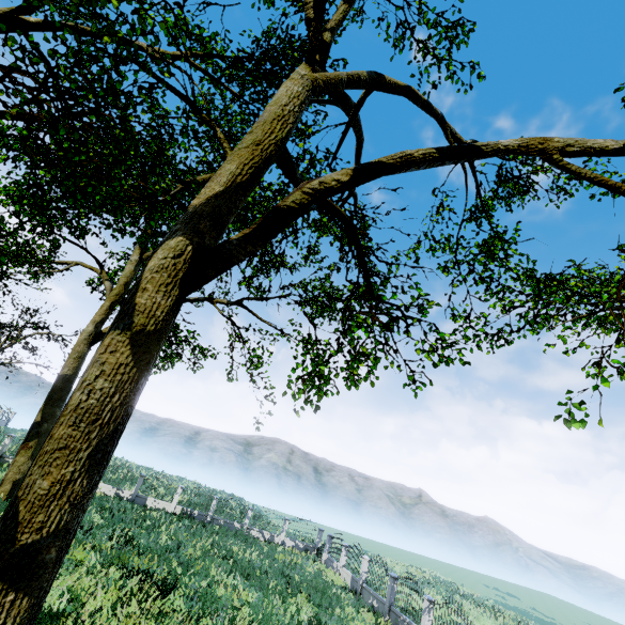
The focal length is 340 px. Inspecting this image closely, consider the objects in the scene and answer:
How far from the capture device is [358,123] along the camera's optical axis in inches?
521

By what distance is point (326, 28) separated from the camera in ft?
33.4

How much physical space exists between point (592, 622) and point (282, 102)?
75069 mm

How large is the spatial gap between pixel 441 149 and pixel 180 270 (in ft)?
16.0

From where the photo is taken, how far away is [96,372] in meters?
4.46

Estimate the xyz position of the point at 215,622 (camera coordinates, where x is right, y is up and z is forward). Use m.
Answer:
(-3.11, -9.94, 10.95)

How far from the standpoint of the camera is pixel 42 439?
1898cm

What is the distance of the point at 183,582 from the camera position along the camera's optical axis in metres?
13.6

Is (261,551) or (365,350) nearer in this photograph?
(365,350)

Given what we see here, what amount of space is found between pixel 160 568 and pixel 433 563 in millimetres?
58757

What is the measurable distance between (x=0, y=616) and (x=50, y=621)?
8.28 meters

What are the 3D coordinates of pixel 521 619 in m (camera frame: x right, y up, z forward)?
(18.22, -26.64, 29.26)

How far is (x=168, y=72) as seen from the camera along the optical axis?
737 centimetres

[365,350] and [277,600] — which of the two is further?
[277,600]

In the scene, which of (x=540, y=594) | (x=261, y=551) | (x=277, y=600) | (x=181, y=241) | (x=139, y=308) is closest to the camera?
(x=139, y=308)

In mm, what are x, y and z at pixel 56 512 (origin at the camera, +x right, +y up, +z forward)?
(-2981, -2323, 4006)

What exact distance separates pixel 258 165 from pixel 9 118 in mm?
7099

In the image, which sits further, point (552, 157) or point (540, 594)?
point (540, 594)

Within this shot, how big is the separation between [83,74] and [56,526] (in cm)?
888

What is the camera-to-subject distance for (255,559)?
2171cm

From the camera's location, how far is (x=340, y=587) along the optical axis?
21629 millimetres

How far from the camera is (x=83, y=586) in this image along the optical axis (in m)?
11.9

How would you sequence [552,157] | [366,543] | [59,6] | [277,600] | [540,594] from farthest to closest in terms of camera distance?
[540,594]
[366,543]
[277,600]
[59,6]
[552,157]
